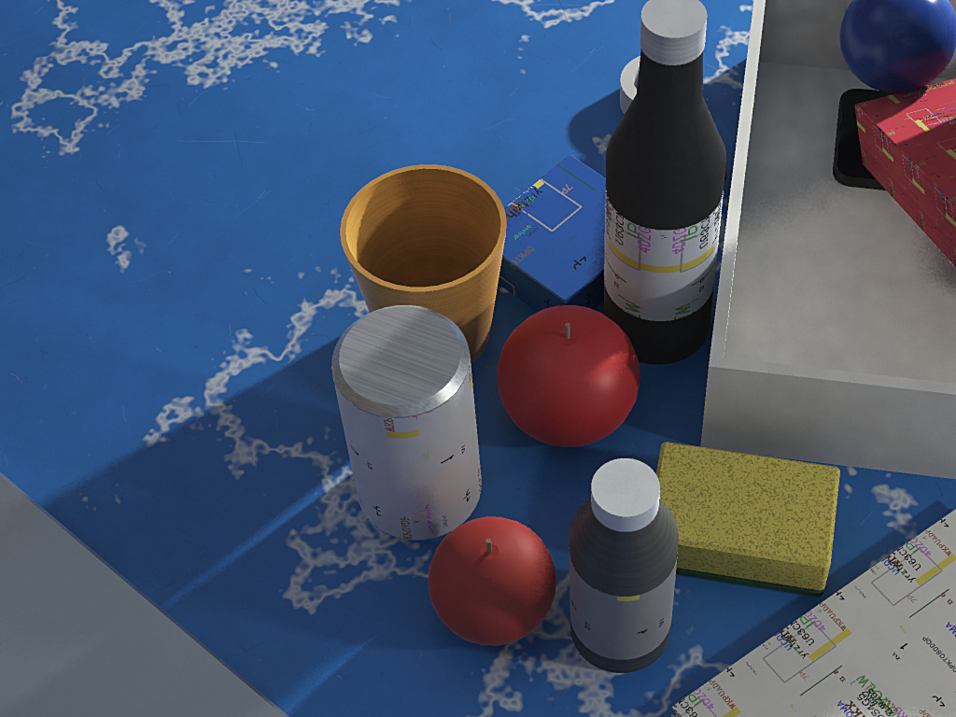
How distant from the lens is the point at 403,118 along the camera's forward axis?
41.93 inches

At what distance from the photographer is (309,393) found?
0.944 metres

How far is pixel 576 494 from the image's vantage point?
0.896 m

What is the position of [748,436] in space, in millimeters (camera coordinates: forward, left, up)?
(892, -142, -41)

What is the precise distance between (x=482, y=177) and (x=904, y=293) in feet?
0.852

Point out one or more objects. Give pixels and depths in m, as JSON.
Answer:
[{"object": "sponge", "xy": [751, 517], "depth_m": 0.844}, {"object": "can", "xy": [409, 420], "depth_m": 0.791}]

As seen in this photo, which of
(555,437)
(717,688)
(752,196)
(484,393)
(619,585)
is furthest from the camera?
(752,196)

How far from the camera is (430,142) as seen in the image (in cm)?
105.2

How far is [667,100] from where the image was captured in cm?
79.7

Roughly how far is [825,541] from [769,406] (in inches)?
3.02

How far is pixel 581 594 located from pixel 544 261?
232 mm

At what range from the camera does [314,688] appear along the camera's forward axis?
0.838 metres

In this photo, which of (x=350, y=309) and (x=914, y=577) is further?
(x=350, y=309)

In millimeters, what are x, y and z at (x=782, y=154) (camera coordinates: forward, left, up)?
(1027, -185, 123)

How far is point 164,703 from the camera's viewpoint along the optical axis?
82.4 centimetres

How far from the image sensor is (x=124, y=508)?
90.5cm

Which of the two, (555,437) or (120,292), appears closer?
(555,437)

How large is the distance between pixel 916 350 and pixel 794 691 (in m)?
0.224
